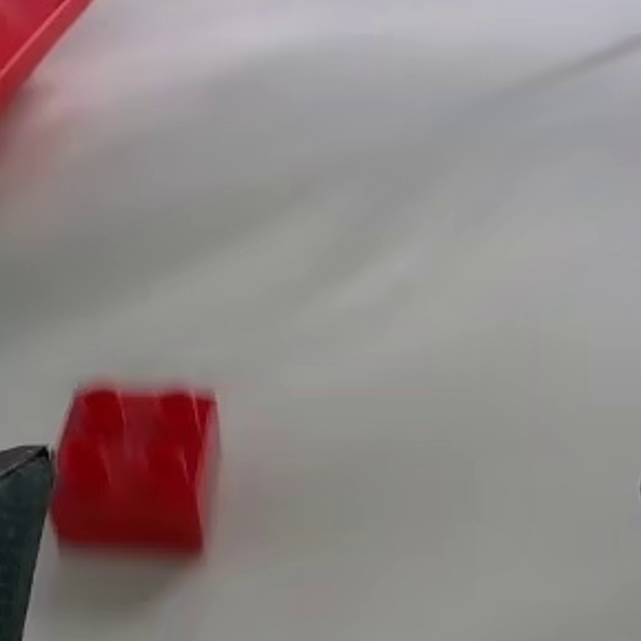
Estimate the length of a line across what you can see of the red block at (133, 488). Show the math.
Actual size ≈ 3.5 cm
Endpoints: (128, 551), (142, 389)
Size in pixels = √((142 − 128)² + (551 − 389)²) = 163 px
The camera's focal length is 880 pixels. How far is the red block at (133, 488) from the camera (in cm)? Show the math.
Depth = focal length × actual size / size in pixels = 880 × 3.5 / 163 = 18.9 cm
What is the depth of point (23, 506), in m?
0.091
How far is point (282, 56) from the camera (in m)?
0.336
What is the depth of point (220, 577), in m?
0.180
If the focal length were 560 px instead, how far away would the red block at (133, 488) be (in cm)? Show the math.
Depth = focal length × actual size / size in pixels = 560 × 3.5 / 163 = 12.0 cm
